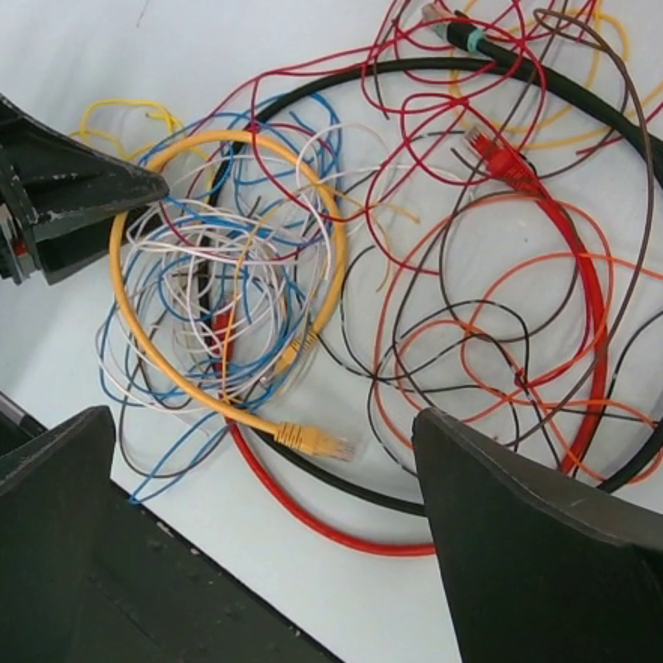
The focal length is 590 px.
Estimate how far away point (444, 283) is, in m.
0.319
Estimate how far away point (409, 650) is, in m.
0.296
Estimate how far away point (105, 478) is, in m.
0.146
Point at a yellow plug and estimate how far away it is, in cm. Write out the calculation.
Location: (305, 438)
Opposite edges: (275, 434), (353, 447)
Size in pixels = √((353 − 275)² + (447 − 434)²) = 79 px
Actual size ≈ 4.3 cm
Depth = focal length × actual size ÷ size in pixels = 590 × 4.3 ÷ 79 = 32.1 cm
